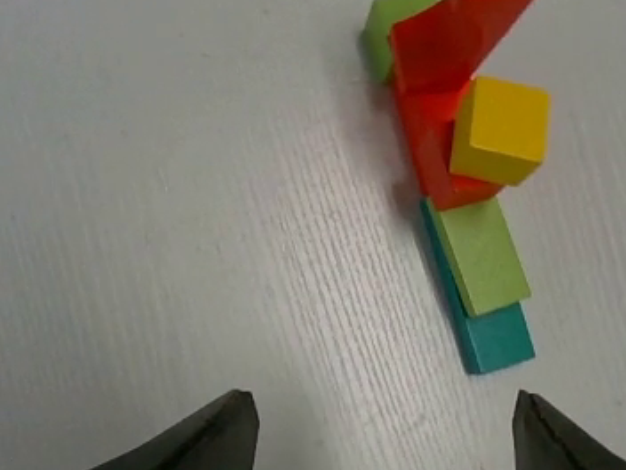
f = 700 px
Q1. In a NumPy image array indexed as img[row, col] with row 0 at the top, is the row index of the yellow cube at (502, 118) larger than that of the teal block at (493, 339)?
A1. no

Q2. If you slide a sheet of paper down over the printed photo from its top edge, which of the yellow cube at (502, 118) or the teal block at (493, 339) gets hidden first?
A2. the yellow cube

